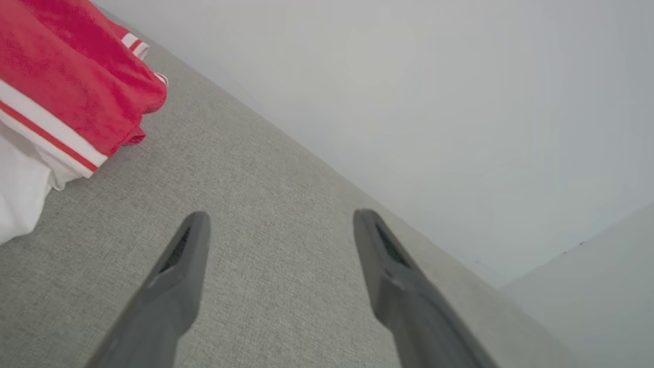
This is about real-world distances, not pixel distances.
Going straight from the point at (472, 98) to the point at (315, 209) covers 15.2 inches.
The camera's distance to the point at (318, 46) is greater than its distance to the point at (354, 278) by 8.8 inches.
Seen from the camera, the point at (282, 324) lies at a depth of 9.6 inches.
